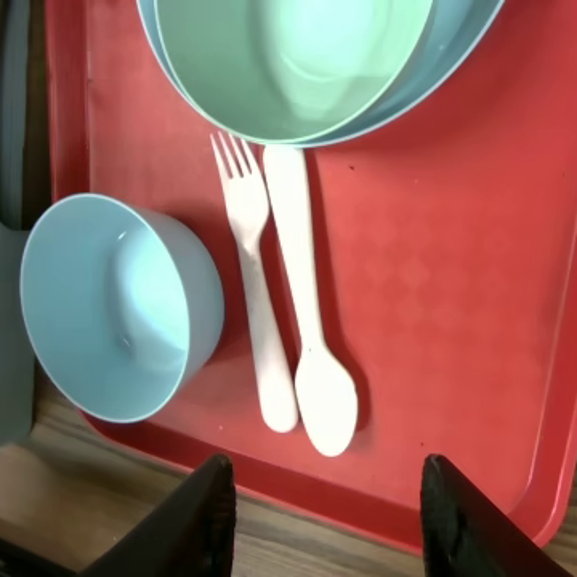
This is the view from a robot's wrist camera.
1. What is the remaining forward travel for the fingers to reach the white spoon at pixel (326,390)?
approx. 14.4 cm
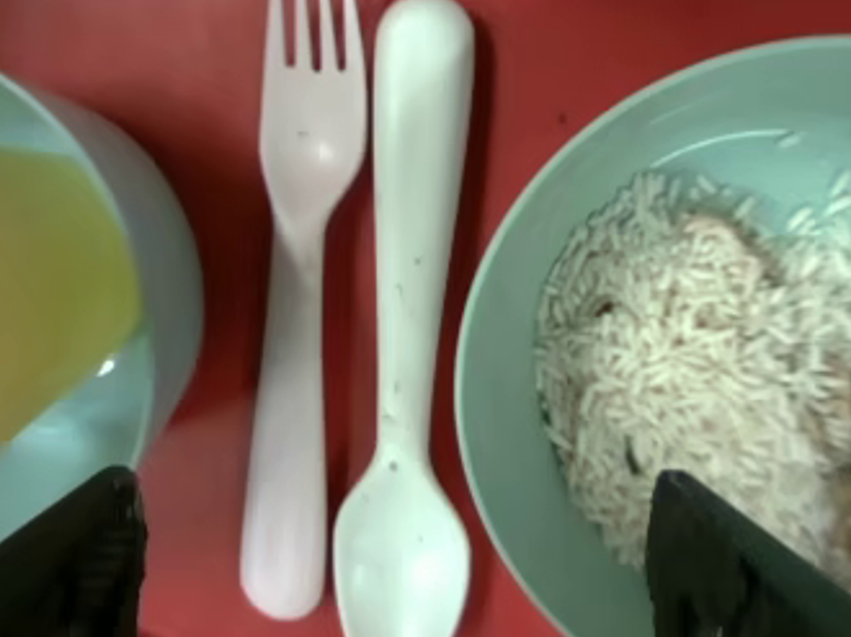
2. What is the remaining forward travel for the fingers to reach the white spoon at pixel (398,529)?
approx. 7.3 cm
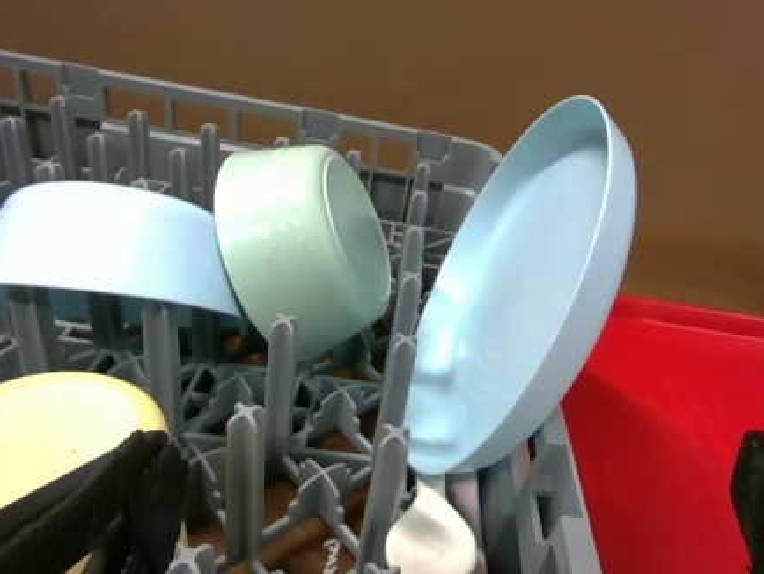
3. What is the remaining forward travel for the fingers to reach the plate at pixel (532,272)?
approx. 19.1 cm
